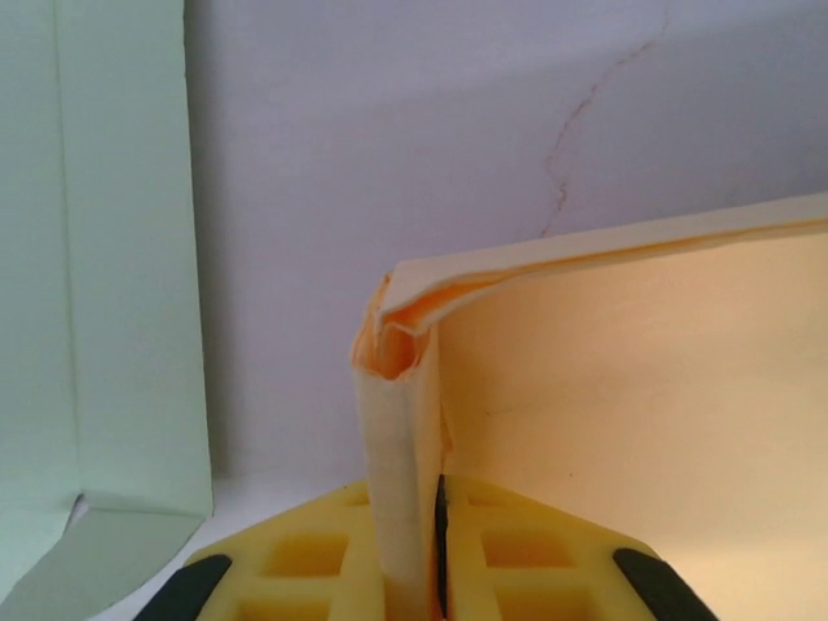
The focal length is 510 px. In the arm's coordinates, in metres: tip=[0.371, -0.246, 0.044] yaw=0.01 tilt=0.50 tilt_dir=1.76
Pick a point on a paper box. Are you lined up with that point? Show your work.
Paper box: pixel (625, 375)
Where the gripper would land: (423, 499)
Gap right in the image ≈ 0.045 m
Gap up in the image ≈ 0.020 m
Image right, in the arm's axes = (cos(yaw), sin(yaw)) = (cos(0.01), sin(0.01)) = (1.000, 0.010)
Image up, in the arm's axes = (-sin(yaw), cos(yaw)) = (-0.010, 1.000)
Move = gap right × image right + gap up × image up = 0.045 × (1.000, 0.010) + 0.020 × (-0.010, 1.000) = (0.045, 0.020) m
New position = tip + move = (0.371, -0.246) + (0.045, 0.020) = (0.416, -0.226) m
Length of the move = √(0.045² + 0.020²) = 0.049 m
Lined up (within 0.02 m)? 0.049 ≥ 0.02, so no
